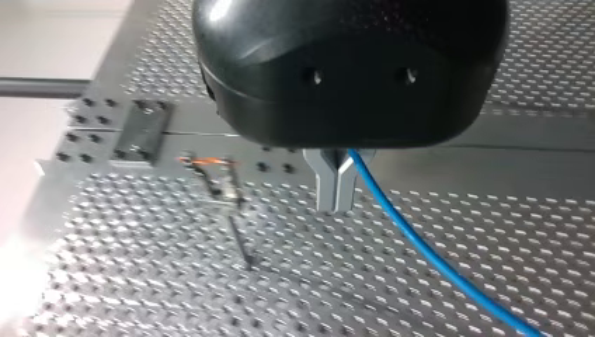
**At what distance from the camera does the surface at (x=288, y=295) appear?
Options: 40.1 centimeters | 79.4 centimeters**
40.1 centimeters

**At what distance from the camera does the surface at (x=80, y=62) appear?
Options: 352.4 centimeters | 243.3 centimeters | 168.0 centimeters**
168.0 centimeters

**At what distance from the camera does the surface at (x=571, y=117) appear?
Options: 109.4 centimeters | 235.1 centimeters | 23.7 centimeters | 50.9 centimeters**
50.9 centimeters

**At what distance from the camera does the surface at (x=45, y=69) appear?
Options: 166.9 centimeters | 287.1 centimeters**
166.9 centimeters

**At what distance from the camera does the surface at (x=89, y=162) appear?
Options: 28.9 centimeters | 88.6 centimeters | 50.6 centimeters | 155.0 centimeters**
50.6 centimeters

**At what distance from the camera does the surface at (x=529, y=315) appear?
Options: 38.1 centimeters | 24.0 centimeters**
38.1 centimeters

